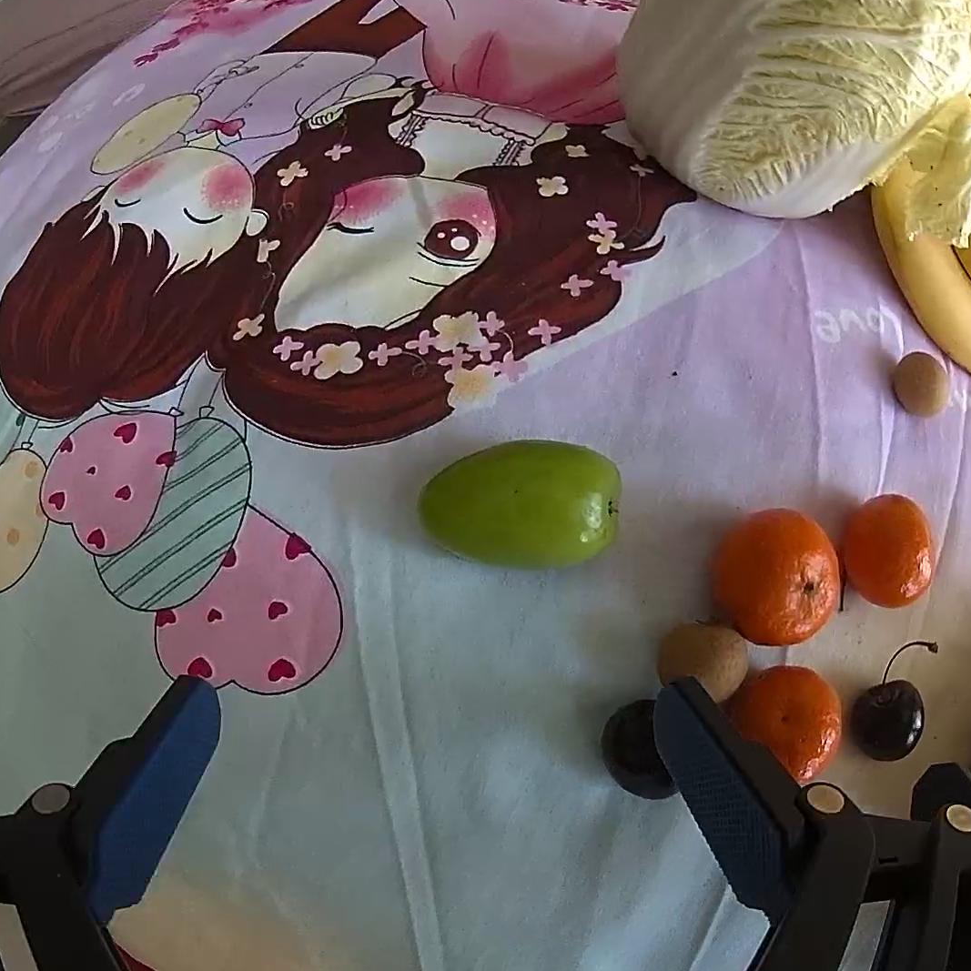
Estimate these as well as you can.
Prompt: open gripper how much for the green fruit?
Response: 34 mm

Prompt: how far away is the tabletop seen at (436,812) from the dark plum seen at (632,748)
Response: 60 mm

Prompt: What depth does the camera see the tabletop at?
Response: 150 mm

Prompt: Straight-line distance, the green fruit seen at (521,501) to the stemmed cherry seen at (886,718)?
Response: 140 mm

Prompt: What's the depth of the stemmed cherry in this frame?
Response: 126 mm

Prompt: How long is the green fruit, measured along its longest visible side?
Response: 55 mm

